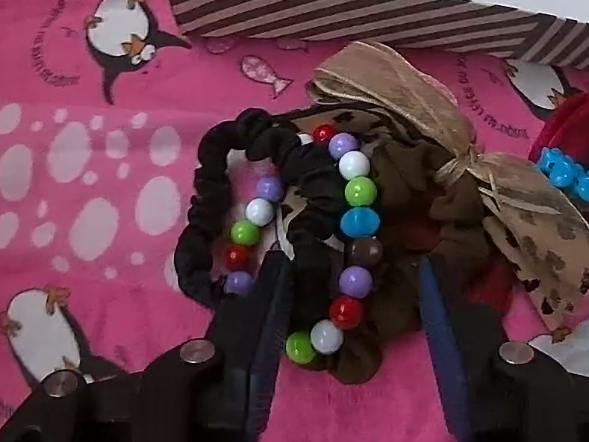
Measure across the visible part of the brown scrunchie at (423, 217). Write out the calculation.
Actual size: about 7.2 cm
Edges: (382, 108), (402, 335)
Apparent size = sqrt((402 - 382)^2 + (335 - 108)^2) = 228 px
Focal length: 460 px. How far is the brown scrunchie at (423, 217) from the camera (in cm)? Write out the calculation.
Depth = focal length * actual size / apparent size = 460 * 7.2 / 228 = 14.5 cm
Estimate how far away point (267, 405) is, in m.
0.078
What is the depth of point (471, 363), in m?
0.076
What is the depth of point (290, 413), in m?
0.134
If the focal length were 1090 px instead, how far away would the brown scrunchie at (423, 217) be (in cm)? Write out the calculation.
Depth = focal length * actual size / apparent size = 1090 * 7.2 / 228 = 34.4 cm
